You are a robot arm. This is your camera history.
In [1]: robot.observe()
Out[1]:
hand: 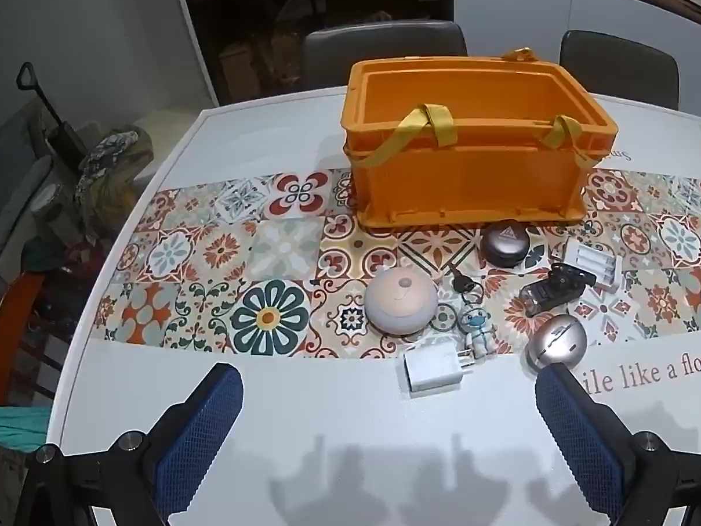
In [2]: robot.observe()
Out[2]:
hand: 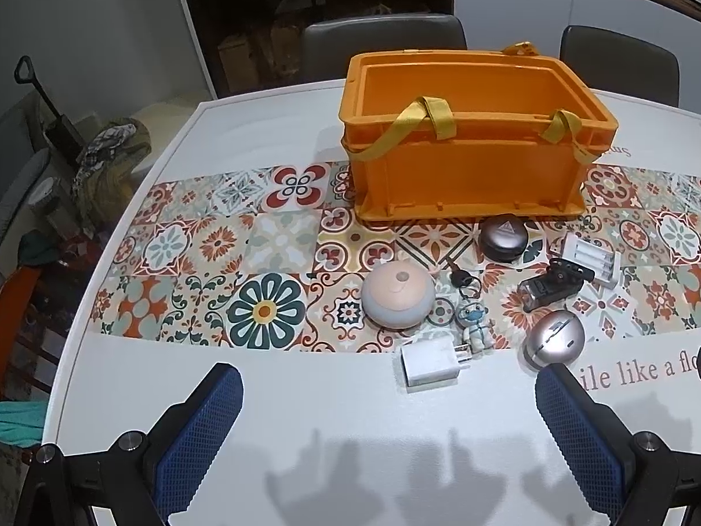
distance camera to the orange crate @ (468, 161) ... 0.355 metres.
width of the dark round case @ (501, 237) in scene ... 0.056 metres.
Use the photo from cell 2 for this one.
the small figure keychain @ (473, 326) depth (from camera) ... 0.323 metres.
